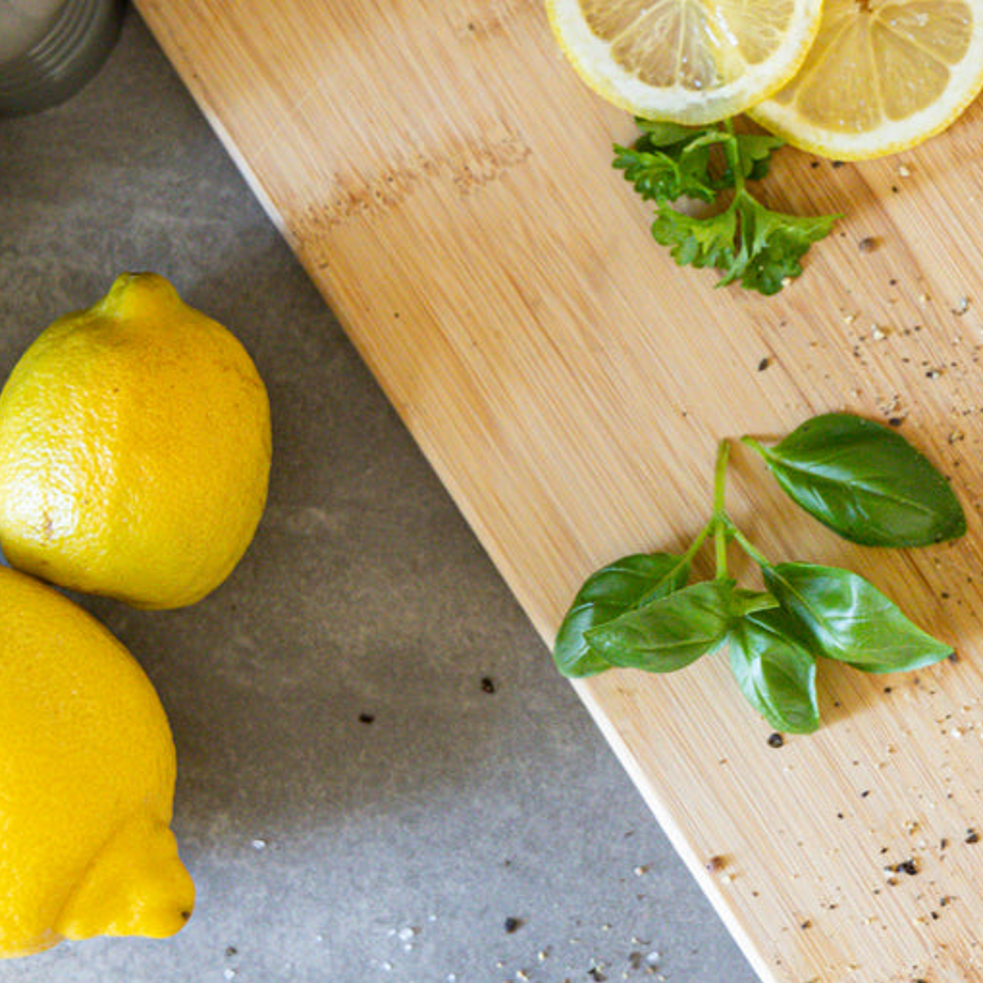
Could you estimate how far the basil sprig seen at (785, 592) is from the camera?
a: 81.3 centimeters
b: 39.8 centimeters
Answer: b: 39.8 centimeters
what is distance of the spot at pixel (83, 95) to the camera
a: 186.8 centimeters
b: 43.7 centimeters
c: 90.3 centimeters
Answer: b: 43.7 centimeters
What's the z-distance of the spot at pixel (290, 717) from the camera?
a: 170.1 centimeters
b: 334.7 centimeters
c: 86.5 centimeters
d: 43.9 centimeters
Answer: d: 43.9 centimeters
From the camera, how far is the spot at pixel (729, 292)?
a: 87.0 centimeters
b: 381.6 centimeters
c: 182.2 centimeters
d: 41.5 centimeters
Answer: d: 41.5 centimeters
